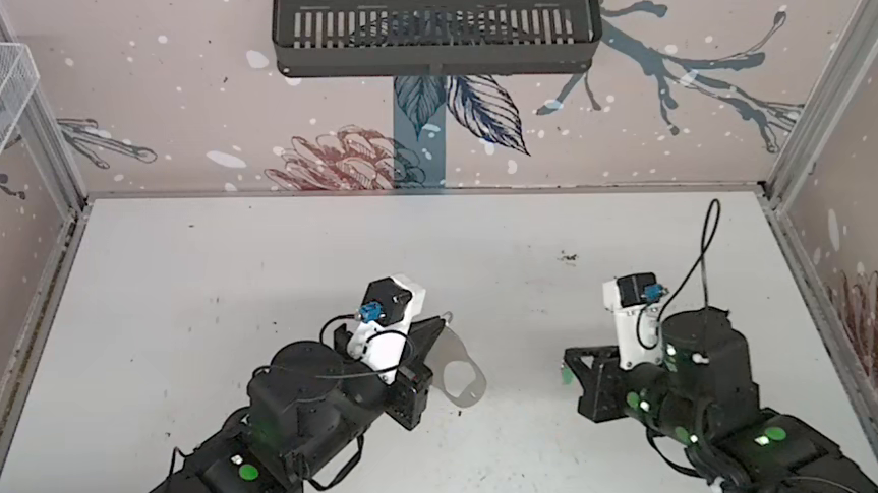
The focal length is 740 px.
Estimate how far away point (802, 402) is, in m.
0.987
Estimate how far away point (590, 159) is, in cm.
123.8
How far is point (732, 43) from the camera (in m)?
1.082
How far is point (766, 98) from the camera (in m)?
1.144
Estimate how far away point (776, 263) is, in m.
1.151
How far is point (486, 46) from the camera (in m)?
1.091
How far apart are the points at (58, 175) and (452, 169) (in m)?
0.661
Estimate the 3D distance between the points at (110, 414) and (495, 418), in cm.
51.4
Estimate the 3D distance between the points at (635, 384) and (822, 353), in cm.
49.3
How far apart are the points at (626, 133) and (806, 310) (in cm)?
38.3
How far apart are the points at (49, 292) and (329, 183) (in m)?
0.492
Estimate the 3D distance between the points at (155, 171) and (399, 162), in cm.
41.8
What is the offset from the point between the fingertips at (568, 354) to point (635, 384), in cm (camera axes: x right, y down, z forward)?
3.7, 1.4, -11.6
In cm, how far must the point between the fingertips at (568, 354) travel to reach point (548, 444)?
18.5
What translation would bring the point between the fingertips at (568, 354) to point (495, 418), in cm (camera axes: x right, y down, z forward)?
-5.9, 10.5, 15.1
